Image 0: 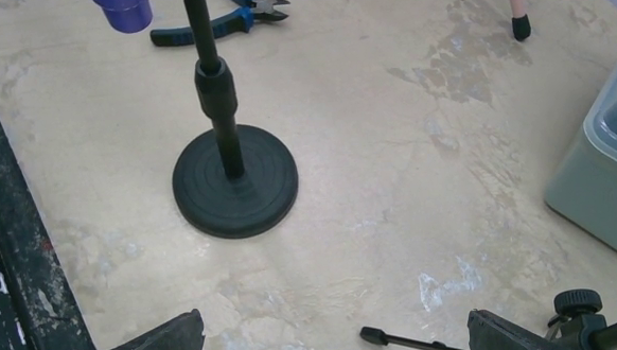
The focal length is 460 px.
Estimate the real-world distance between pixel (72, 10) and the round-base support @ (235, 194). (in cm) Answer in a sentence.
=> It's about 31.1 cm.
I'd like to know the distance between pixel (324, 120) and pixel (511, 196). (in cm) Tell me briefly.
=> 19.7 cm
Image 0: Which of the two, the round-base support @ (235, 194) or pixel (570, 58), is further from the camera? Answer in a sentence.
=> Pixel (570, 58) is deeper.
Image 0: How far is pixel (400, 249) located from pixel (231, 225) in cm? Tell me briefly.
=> About 14.6 cm apart.
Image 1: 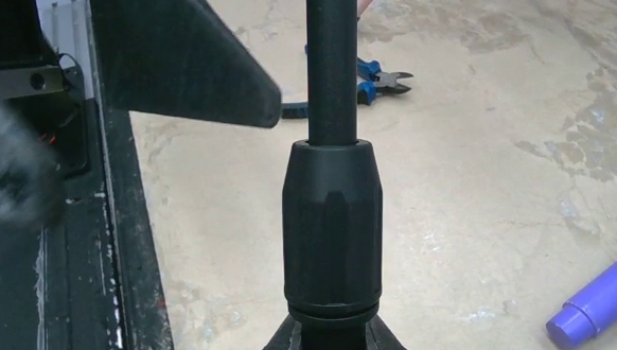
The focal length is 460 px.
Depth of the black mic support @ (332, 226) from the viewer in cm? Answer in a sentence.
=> The camera is 10.1 cm from the black mic support @ (332, 226).
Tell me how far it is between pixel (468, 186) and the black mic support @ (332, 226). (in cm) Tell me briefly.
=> Looks like 35.6 cm.
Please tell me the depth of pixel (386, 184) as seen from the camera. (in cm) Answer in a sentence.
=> I'd say 44.3 cm.
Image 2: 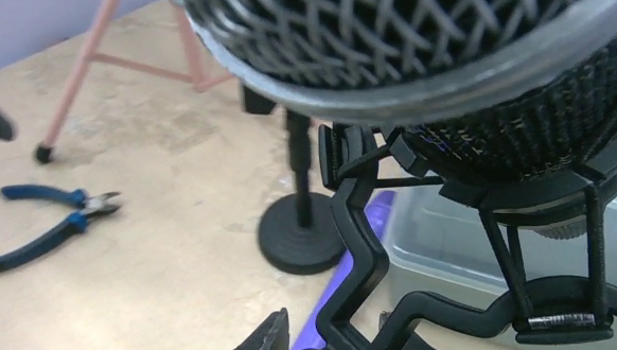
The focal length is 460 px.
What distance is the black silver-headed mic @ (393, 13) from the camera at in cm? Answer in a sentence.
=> I'd say 5.4 cm.
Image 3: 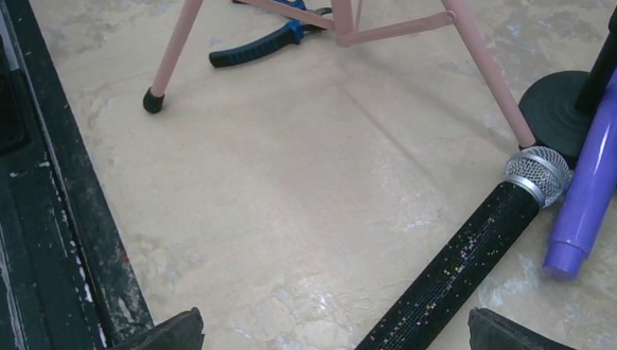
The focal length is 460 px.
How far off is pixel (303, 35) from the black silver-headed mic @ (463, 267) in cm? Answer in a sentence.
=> It comes to 33.2 cm.
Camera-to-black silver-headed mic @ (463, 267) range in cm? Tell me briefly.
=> 32.8 cm or so.
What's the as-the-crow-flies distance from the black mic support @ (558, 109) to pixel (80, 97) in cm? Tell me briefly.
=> Close to 51.4 cm.
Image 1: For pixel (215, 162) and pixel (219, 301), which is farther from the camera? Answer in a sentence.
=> Pixel (215, 162), it's more distant.
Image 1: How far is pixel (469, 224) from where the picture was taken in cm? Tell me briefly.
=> Roughly 39.9 cm from the viewpoint.
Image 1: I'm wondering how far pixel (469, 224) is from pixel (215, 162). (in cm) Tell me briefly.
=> Just about 26.6 cm.
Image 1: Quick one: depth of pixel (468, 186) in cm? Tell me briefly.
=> About 42.6 cm from the camera.
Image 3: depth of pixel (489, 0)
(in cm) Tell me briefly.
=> Roughly 53.2 cm from the viewpoint.
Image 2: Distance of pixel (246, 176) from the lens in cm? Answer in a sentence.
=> I'd estimate 59.8 cm.
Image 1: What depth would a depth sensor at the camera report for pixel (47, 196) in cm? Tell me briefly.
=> Somewhere near 8.2 cm.
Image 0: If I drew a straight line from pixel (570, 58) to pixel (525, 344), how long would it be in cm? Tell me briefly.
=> 53.5 cm
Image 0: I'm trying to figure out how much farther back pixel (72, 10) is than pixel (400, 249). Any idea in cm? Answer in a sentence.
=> My estimate is 14.6 cm.
